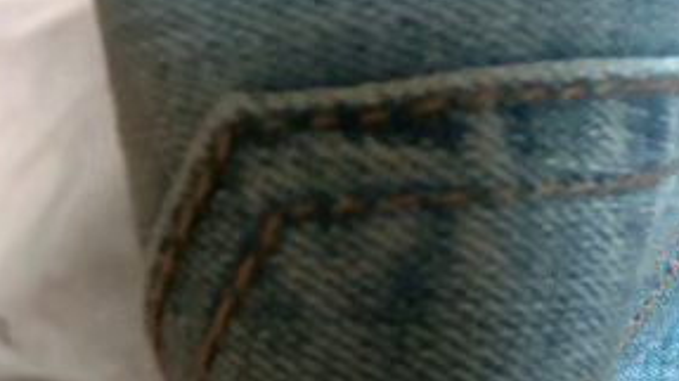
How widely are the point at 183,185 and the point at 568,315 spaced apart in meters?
0.03

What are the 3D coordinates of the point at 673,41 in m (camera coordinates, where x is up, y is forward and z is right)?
(0.012, 0.061, 0.027)

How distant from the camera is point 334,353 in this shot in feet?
0.17

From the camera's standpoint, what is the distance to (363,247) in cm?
5.3

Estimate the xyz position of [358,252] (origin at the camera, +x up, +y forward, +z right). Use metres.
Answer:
(-0.004, 0.053, 0.001)

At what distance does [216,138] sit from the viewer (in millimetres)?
55

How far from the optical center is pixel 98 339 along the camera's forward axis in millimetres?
249

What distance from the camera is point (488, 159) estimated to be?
0.05 m

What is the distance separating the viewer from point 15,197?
0.854ft

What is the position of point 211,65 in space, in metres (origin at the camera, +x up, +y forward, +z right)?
(0.009, 0.055, -0.009)

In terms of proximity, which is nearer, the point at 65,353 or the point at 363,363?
the point at 363,363

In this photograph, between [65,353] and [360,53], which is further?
[65,353]

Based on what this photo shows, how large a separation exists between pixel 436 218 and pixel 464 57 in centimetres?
1.1

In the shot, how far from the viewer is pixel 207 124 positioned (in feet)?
0.18

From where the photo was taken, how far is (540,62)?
54 mm

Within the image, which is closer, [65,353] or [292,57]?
[292,57]

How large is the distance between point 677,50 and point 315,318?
36mm

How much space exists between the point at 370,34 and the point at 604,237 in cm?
2.3

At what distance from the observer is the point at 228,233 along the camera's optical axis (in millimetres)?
55

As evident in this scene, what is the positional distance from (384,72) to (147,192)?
2.1 cm
